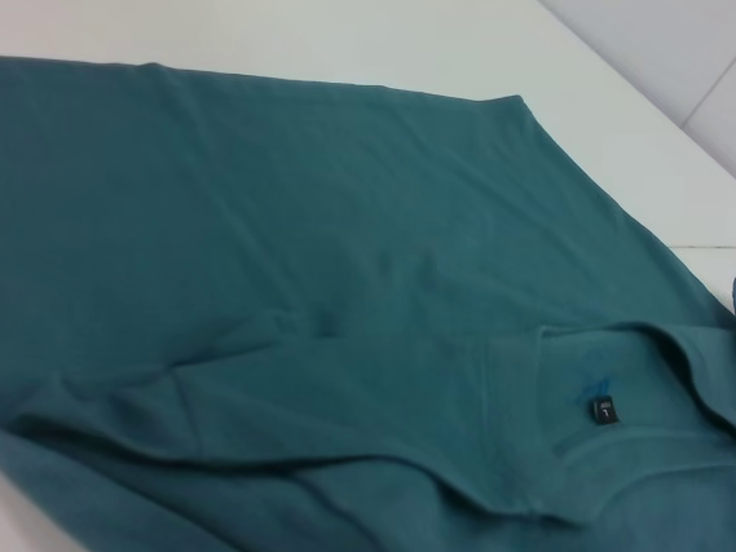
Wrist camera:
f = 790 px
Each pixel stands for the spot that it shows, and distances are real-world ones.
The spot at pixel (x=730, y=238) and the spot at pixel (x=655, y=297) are 21 centimeters apart.
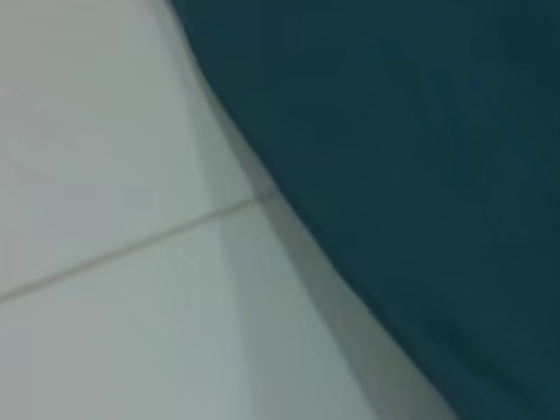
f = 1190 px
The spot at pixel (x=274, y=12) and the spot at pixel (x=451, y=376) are 17 centimeters apart.
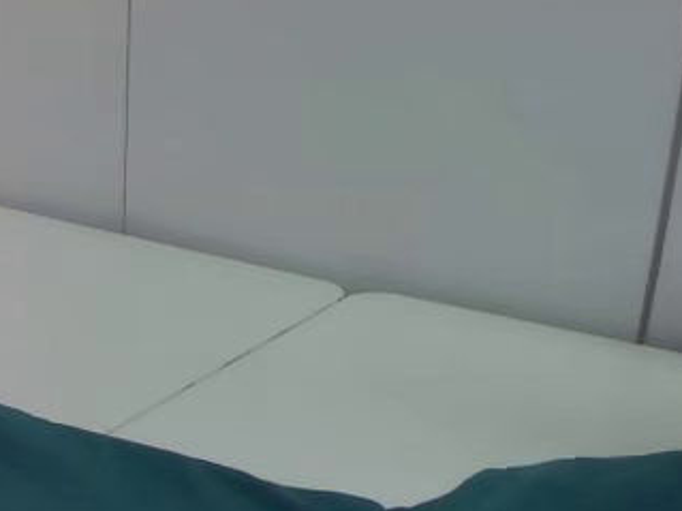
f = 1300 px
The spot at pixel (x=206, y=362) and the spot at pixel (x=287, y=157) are 22 centimeters apart.
